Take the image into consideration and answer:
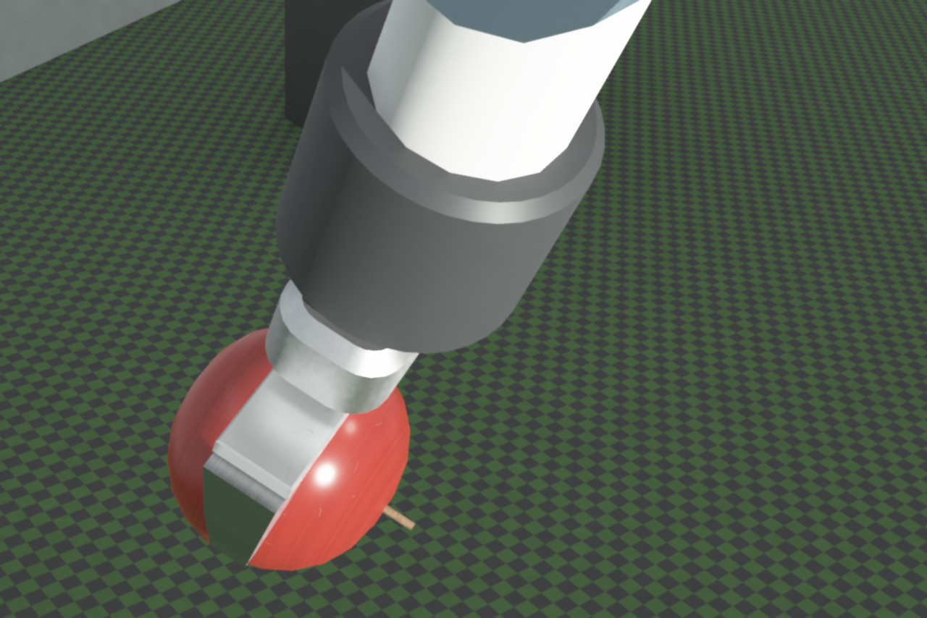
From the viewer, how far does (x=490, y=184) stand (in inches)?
11.15

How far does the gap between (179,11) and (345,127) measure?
13.104ft

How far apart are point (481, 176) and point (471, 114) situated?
0.72 inches

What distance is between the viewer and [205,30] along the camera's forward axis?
398.2 cm

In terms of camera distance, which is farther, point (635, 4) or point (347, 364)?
point (347, 364)

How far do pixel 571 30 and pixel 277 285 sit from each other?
100.49 inches

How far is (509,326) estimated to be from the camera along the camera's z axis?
266.4cm

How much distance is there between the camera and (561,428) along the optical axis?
7.809 feet

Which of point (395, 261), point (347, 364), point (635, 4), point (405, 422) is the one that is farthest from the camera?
point (405, 422)

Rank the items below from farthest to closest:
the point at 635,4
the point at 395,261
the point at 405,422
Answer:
the point at 405,422 > the point at 395,261 > the point at 635,4

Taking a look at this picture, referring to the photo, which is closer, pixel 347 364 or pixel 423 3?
pixel 423 3

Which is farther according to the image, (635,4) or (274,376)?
(274,376)

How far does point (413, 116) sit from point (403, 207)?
1.8 centimetres

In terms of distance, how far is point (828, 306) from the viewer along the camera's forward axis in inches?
110.34

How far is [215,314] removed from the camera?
103.84 inches

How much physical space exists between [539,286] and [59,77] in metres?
1.53

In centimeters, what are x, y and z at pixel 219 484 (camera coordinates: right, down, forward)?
(-5.8, 4.1, 33.6)

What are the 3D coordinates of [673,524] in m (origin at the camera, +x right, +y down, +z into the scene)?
(0.321, 0.330, 2.175)

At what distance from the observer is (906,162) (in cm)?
345.5

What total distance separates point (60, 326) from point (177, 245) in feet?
1.21

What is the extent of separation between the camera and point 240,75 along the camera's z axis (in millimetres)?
3695

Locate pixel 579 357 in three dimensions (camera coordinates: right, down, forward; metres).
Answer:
(0.210, 0.088, 2.582)

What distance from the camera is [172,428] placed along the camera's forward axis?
1.374 ft
